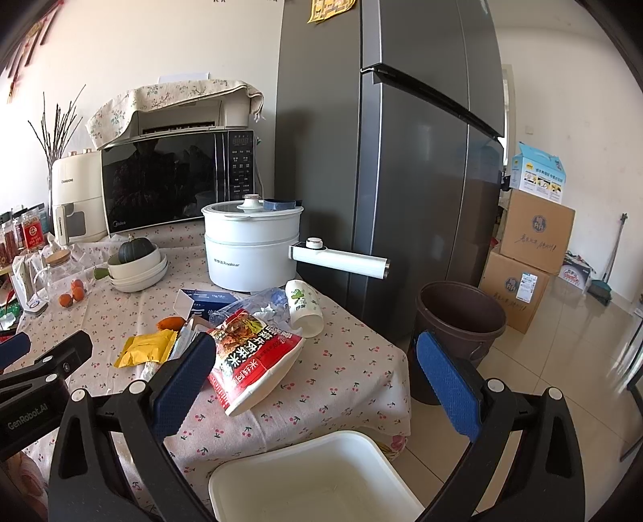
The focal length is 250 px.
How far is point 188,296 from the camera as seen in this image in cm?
35.7

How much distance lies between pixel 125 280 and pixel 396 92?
746mm

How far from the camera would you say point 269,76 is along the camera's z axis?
801 mm

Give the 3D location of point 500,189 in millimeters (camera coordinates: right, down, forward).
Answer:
(856, -353, 881)

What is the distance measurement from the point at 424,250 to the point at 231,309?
1.813 ft

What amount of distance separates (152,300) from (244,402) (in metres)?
0.37

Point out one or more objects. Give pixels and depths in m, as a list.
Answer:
- tipped paper cup (303, 307): 0.384 m
- red noodle cup (256, 361): 0.232 m
- brown bucket (459, 321): 0.638 m
- blue box (208, 299): 0.376 m
- white bin (314, 477): 0.315 m

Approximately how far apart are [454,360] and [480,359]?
21.70 inches

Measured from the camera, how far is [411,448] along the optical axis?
1.475 ft

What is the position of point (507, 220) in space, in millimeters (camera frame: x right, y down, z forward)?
(816, -194, 815)

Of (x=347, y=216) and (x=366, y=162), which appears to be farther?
(x=347, y=216)

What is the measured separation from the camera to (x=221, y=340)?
0.24 meters

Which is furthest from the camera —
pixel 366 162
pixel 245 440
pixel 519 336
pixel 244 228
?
pixel 519 336

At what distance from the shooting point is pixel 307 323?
384mm

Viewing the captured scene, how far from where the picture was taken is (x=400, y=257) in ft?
2.03

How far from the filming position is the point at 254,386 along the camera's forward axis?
21.9cm

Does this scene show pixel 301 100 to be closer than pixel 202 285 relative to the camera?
No

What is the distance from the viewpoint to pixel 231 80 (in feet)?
1.59
